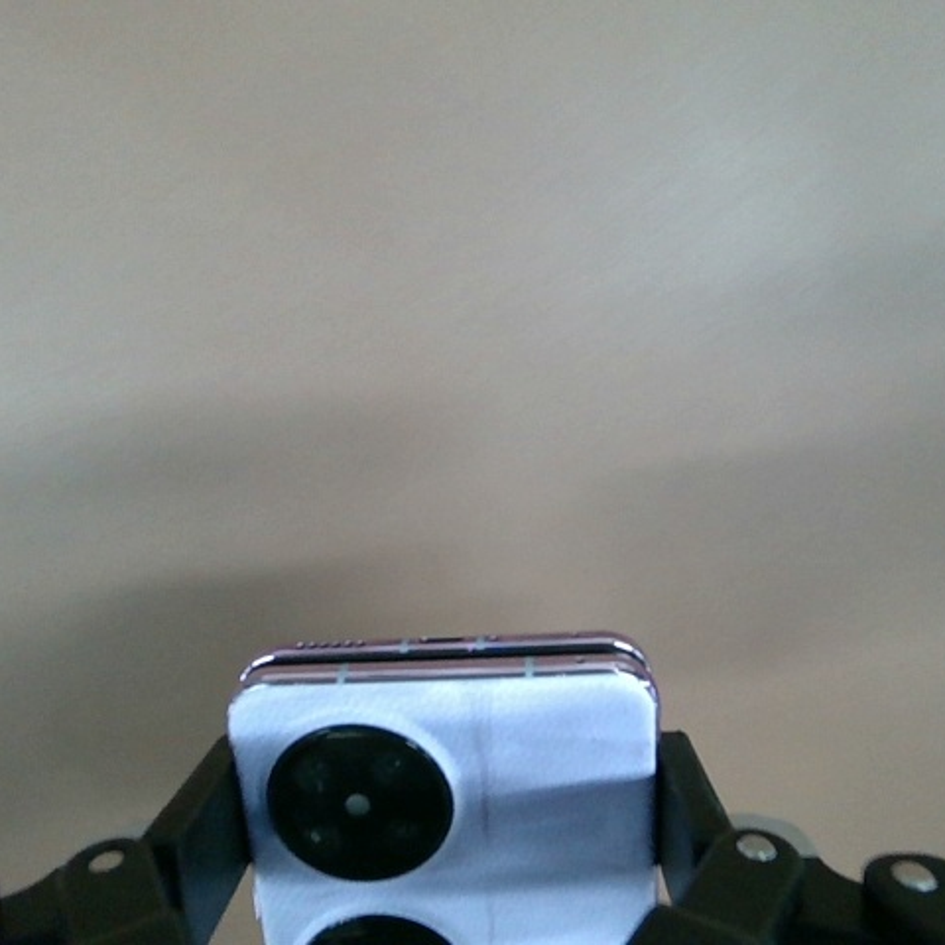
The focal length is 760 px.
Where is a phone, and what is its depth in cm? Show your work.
Position in the image: (447, 800)
Endpoints: (243, 789), (652, 789)
Apparent span = 652 - 243 = 409 px
Real span ≈ 7.5 cm
Depth = focal length × real span / apparent span = 760 × 7.5 / 409 = 13.9 cm
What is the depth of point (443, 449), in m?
0.305
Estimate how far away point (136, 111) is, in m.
0.273
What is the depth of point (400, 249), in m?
0.290
